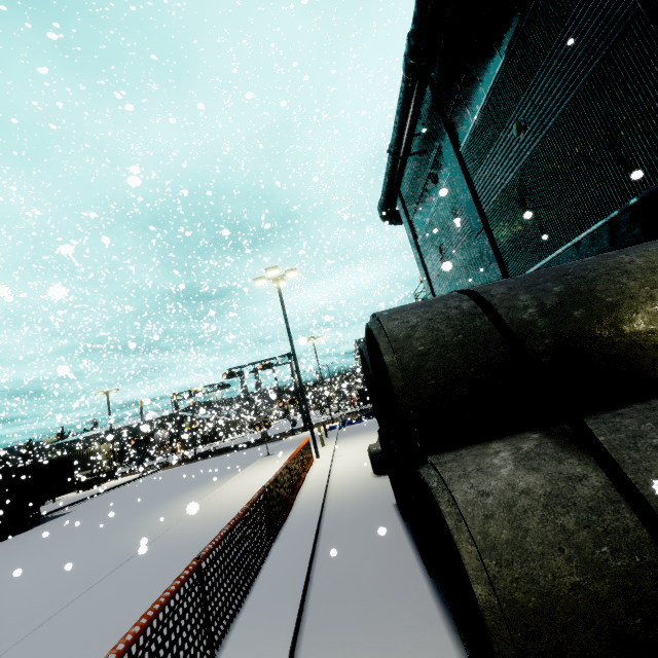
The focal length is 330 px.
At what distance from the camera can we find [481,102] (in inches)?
449

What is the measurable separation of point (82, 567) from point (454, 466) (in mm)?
12104

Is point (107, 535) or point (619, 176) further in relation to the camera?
point (107, 535)

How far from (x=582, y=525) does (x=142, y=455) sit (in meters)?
40.7

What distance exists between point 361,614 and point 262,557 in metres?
2.58

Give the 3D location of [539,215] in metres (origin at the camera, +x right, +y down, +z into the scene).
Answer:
(6.31, -3.41, 9.88)

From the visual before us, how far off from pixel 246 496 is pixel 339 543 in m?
6.74

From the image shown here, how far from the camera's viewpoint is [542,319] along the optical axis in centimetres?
354

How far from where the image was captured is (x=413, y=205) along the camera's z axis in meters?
20.2

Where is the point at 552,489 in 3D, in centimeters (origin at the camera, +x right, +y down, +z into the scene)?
(170, 122, 250)

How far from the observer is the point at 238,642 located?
13.4ft

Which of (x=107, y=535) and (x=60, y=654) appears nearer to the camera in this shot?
(x=60, y=654)

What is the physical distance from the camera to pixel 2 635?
21.5 feet

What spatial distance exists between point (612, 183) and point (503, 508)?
8426 millimetres

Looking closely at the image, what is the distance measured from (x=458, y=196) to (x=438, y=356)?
43.8 feet

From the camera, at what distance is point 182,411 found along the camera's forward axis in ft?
240

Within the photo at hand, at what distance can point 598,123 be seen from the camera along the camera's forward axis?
734 cm

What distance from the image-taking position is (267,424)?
22.9 meters

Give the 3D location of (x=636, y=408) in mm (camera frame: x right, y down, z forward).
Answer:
(2927, 757, 3127)

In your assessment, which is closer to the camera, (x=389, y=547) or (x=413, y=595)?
(x=413, y=595)

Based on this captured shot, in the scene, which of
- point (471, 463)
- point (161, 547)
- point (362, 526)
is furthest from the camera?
point (161, 547)

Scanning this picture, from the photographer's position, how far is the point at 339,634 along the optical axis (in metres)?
3.98

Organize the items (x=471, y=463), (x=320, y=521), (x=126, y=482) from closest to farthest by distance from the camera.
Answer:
(x=471, y=463), (x=320, y=521), (x=126, y=482)
